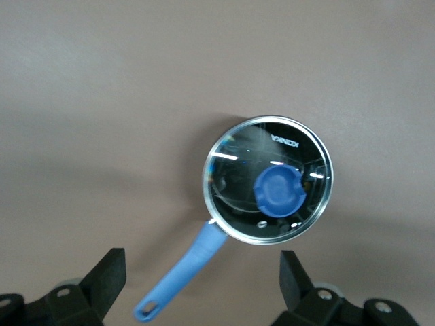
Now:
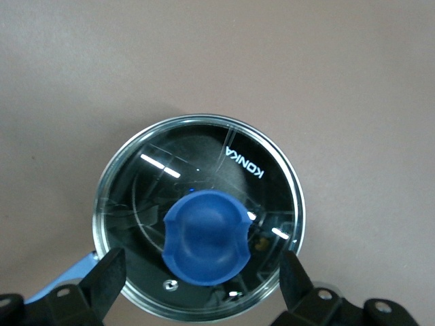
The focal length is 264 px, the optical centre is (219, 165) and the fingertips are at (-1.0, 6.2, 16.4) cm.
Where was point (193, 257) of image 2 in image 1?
[274, 203]
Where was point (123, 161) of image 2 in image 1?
[213, 163]
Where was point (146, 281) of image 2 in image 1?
[245, 227]
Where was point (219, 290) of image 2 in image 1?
[285, 224]
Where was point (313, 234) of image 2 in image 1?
[340, 169]
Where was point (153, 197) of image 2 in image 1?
[235, 177]
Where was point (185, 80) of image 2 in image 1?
[222, 91]
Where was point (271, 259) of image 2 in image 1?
[314, 195]
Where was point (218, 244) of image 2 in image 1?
[285, 192]
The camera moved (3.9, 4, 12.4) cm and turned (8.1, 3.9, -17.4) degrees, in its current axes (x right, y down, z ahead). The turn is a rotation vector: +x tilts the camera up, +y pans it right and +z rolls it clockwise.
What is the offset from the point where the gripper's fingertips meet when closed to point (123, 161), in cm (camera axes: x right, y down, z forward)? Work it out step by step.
Same point in image 1: (213, 163)
Lens distortion: small
Corrected for the turn = (213, 163) rotated by (-8.1, -3.9, 17.4) degrees = (190, 196)
Parallax in x = 190 - 123 = 67 px
Pixels from centre = 190 - 219 = -29 px
Depth = (focal length * move right - pixels from centre * move ahead) / parallax = (264 * 3.9 - (-29) * 12.4) / 67 = (1029.6 - (-359.6)) / 67 = 1389.2 / 67 = 20.7 cm
Right of the camera = (x - centre x) * depth / focal length = (123 - 219) * 20.7 / 264 = -7.5 cm
Down from the camera = (y - centre y) * depth / focal length = (161 - 165) * 20.7 / 264 = -0.3 cm
From the fingertips = (right, down, depth) - fingertips = (-7.5, -0.3, 20.7) - (-1.0, 6.2, 16.4) = (-6.5, -6.5, 4.3) cm
Would the fingertips close on that exact spot? no
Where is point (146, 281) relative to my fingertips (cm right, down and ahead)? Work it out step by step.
Same point in image 1: (245, 227)
Lens distortion: small
Corrected for the turn = (245, 227) rotated by (-8.1, -3.9, 17.4) degrees = (202, 270)
Parallax in x = 202 - 146 = 56 px
Pixels from centre = 202 - 219 = -17 px
Depth = (focal length * move right - pixels from centre * move ahead) / parallax = (264 * 3.9 - (-17) * 12.4) / 56 = (1029.6 - (-210.8)) / 56 = 1240.4 / 56 = 22.2 cm
Right of the camera = (x - centre x) * depth / focal length = (146 - 219) * 22.2 / 264 = -6.1 cm
Down from the camera = (y - centre y) * depth / focal length = (281 - 165) * 22.2 / 264 = 9.8 cm
From the fingertips = (right, down, depth) - fingertips = (-6.1, 9.8, 22.2) - (-1.0, 6.2, 16.4) = (-5.1, 3.6, 5.8) cm
Would the fingertips close on that exact spot? no
